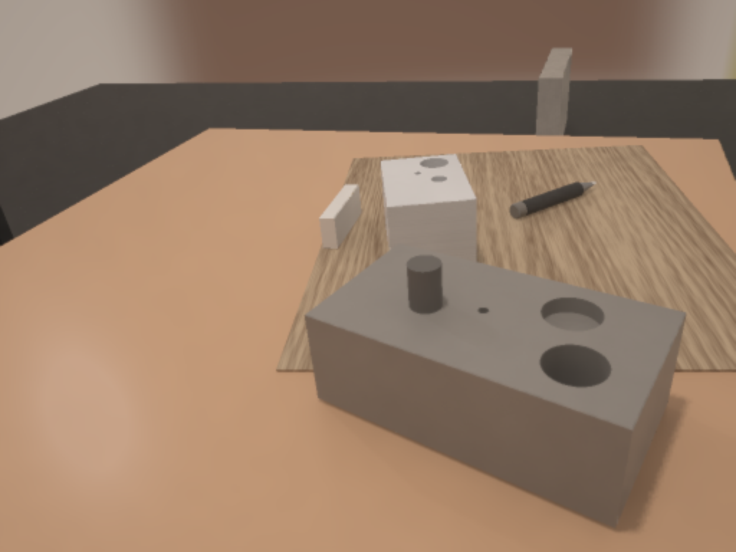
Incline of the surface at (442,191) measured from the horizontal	0°
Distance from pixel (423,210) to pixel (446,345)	15.4 cm
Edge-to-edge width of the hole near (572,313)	2.8 cm
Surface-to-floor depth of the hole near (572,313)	0.9 cm
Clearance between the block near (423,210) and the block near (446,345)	5.2 cm
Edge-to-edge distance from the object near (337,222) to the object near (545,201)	12.2 cm
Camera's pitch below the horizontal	30°
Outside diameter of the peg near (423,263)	1.6 cm
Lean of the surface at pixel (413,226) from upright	0°
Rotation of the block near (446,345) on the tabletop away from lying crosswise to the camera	35°
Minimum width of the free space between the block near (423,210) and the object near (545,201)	4.0 cm
